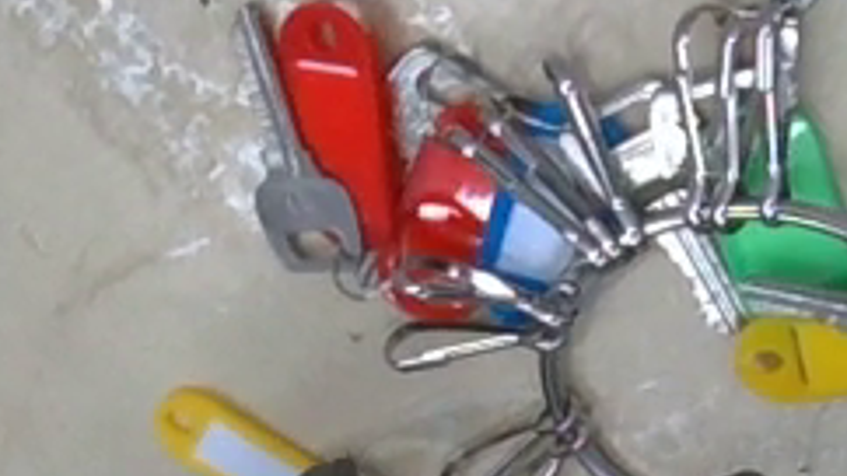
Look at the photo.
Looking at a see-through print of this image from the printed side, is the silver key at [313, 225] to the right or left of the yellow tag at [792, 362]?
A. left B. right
A. left

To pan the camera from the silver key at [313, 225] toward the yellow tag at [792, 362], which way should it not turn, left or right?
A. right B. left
B. left

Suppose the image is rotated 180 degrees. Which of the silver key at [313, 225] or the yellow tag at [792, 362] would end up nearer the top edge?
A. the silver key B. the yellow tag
B. the yellow tag

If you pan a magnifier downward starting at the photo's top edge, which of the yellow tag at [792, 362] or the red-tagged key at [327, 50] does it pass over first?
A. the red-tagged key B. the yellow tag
A. the red-tagged key

